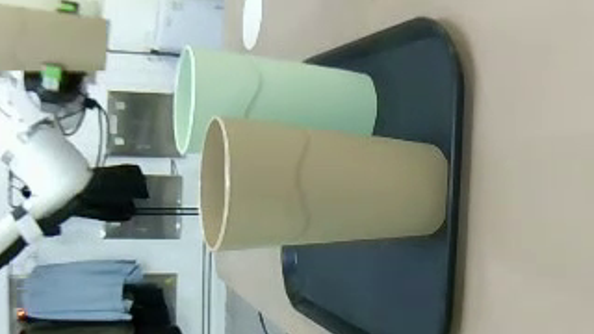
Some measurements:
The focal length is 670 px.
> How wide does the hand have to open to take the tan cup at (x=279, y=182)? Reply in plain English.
Something like 7.0 cm.
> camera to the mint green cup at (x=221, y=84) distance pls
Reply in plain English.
Close to 48.6 cm.
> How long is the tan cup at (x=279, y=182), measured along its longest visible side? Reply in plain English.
16.8 cm end to end.
